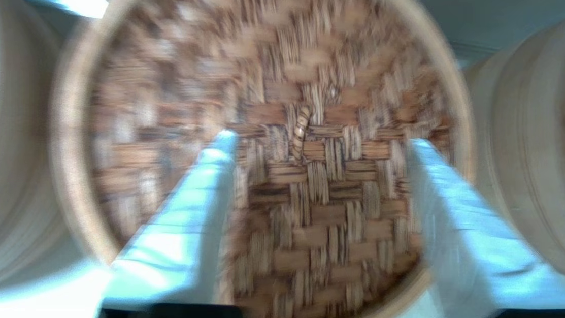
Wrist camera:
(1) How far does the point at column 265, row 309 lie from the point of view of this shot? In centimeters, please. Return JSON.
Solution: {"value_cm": 20.4}
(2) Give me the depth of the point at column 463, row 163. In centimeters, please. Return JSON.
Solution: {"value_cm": 23.9}
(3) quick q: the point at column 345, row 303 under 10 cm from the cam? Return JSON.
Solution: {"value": false}
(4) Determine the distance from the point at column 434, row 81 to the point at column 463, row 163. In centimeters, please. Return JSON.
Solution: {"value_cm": 6.5}
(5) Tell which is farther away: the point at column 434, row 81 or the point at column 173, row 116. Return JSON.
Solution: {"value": "point at column 434, row 81"}
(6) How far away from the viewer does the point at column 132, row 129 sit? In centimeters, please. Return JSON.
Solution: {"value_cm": 19.8}
